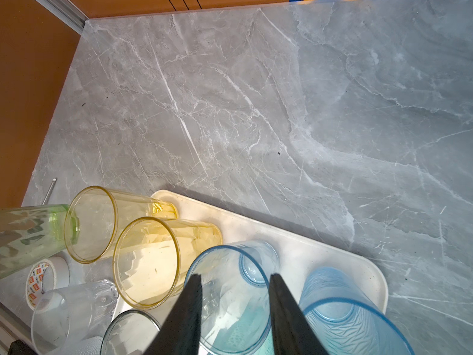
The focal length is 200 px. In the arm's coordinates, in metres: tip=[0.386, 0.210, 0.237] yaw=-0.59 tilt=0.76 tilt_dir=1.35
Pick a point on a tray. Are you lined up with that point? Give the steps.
Tray: pixel (304, 254)
Where the gripper would land if lowered straight down: (285, 239)
Error right in the image ≈ 0.025 m
Error up in the image ≈ -0.018 m
Image right, in the arm's axes = (cos(yaw), sin(yaw)) = (cos(-0.59), sin(-0.59)) = (0.831, -0.556)
Image up, in the arm's axes = (-sin(yaw), cos(yaw)) = (0.556, 0.831)
Move = error right × image right + error up × image up = 0.025 × (0.831, -0.556) + (-0.018) × (0.556, 0.831) = (0.011, -0.029) m
New position = tip + move = (0.386, 0.210) + (0.011, -0.029) = (0.397, 0.181) m
Length of the move = √(0.011² + (-0.029)²) = 0.031 m
Lined up (within 0.02 m)? 0.031 ≥ 0.02, so no
